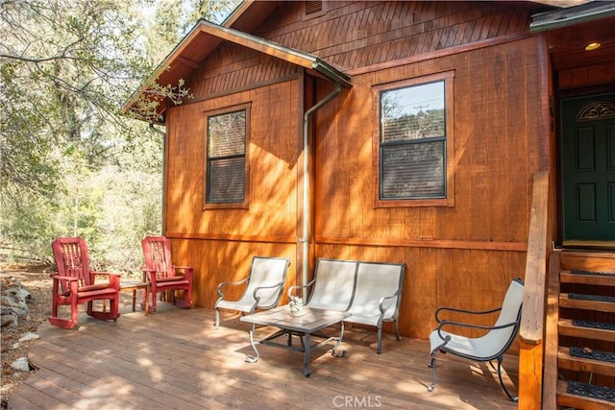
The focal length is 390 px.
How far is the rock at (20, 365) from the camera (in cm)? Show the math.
Edges: (10, 365), (29, 365)
True size ≈ 17.6 cm
Apparent size = 29 - 10 = 19 px
Distance = focal length · true size / apparent size = 390 · 17.6 / 19 = 361.3 cm
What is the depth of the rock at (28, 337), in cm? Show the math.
Edges: (18, 339), (39, 335)
True size ≈ 24.9 cm
Apparent size = √((39 - 18)² + (339 - 335)²) = 21 px
Distance = focal length · true size / apparent size = 390 · 24.9 / 21 = 462.4 cm
